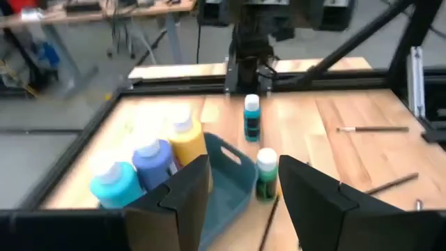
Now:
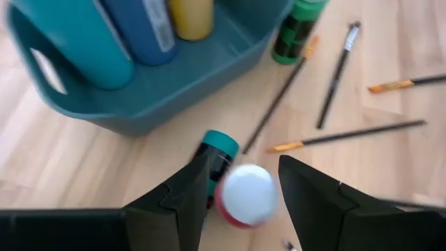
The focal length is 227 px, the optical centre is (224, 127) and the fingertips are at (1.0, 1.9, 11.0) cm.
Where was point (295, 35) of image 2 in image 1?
[265, 186]
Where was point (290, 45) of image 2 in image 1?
[266, 192]
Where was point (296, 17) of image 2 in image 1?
[263, 179]
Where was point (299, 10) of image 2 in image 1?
[263, 176]
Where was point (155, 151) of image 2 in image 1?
out of view
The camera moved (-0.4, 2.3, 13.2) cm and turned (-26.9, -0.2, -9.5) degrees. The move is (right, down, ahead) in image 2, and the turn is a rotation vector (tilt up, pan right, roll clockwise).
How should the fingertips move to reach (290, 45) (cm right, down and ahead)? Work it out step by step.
In image 1: (266, 192)
Lens distortion: small
With the camera's turn undone = (266, 192) rotated by (26.9, 0.2, 9.5) degrees = (263, 90)
Shift in y = 90 - 45 = 45 px
Pixels from centre = 90 - 127 = -37 px
Depth = (focal length * move down - pixels from centre * move ahead) / shift = (227 * 2.3 - (-37) * 13.2) / 45 = (522.1 - (-488.4)) / 45 = 1010.5 / 45 = 22.5 cm
Right of the camera = (x - centre x) * depth / focal length = (290 - 224) * 22.5 / 227 = 6.5 cm
Down from the camera = (y - centre y) * depth / focal length = (45 - 127) * 22.5 / 227 = -8.1 cm
From the fingertips = (right, down, depth) - fingertips = (6.5, -8.1, 22.5) - (1.0, 1.9, 11.0) = (5.5, -10.0, 11.5) cm
Between the fingers? no
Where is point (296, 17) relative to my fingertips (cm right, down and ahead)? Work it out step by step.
In image 1: (263, 179)
Lens distortion: small
With the camera's turn undone = (263, 179) rotated by (26.9, 0.2, 9.5) degrees = (264, 77)
Shift in y = 77 - 17 = 60 px
Pixels from centre = 77 - 127 = -50 px
Depth = (focal length * move down - pixels from centre * move ahead) / shift = (227 * 2.3 - (-50) * 13.2) / 60 = (522.1 - (-660)) / 60 = 1182.1 / 60 = 19.7 cm
Right of the camera: about 6.3 cm
Down from the camera: about -9.7 cm
From the fingertips = (right, down, depth) - fingertips = (6.3, -9.7, 19.7) - (1.0, 1.9, 11.0) = (5.3, -11.6, 8.7) cm
Between the fingers? no
